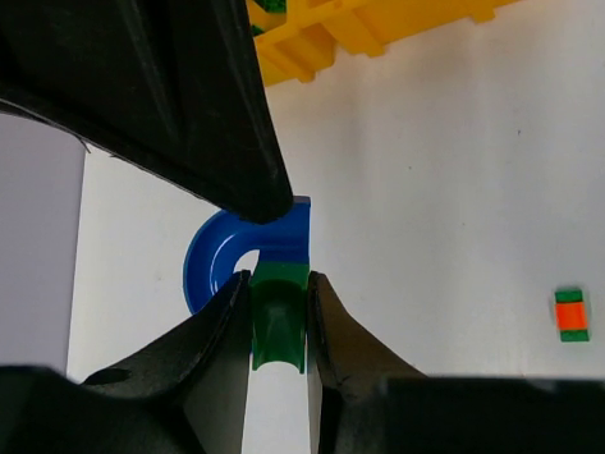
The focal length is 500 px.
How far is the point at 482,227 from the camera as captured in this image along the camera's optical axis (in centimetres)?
35.7

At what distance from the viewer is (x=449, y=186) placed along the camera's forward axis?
14.74 inches

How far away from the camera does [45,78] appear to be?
0.109m

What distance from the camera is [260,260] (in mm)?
153

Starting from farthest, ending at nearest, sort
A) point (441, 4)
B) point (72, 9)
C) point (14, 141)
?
point (14, 141)
point (441, 4)
point (72, 9)

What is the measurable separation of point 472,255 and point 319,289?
25.6 centimetres

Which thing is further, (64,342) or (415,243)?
(64,342)

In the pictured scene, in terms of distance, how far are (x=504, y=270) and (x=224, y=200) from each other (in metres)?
0.270

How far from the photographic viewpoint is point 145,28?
0.110m

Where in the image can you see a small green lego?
(276, 321)

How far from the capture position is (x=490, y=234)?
354 millimetres

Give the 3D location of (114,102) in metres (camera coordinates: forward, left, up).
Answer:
(0.115, 0.043, 0.029)

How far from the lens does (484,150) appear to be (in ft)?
1.197

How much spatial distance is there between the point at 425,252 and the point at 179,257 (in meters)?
0.254

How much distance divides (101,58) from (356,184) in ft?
1.041

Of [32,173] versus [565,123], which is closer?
[565,123]

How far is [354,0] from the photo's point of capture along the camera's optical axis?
13.73 inches

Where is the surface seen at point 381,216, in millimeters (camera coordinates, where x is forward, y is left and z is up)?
(399, -63, 8)
